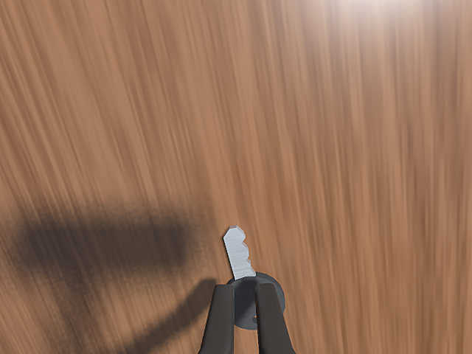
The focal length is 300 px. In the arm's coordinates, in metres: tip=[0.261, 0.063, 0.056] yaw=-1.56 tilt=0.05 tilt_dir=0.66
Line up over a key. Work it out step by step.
Key: pixel (245, 279)
Going straight down, the gripper lands at: (245, 274)
Error right in the image ≈ 0.000 m
Error up in the image ≈ -0.002 m
Image right, in the arm's axes = (cos(yaw), sin(yaw)) = (cos(-1.56), sin(-1.56)) = (0.011, -1.000)
Image up, in the arm's axes = (-sin(yaw), cos(yaw)) = (1.000, 0.011)
Move = error right × image right + error up × image up = 0.000 × (0.011, -1.000) + (-0.002) × (1.000, 0.011) = (-0.002, 0.000) m
New position = tip + move = (0.261, 0.063) + (-0.002, 0.000) = (0.259, 0.063) m
Distance to move = √((-0.002)² + 0.000²) = 0.002 m
Lined up to begin with (within 0.02 m)? 0.002 < 0.02, so yes
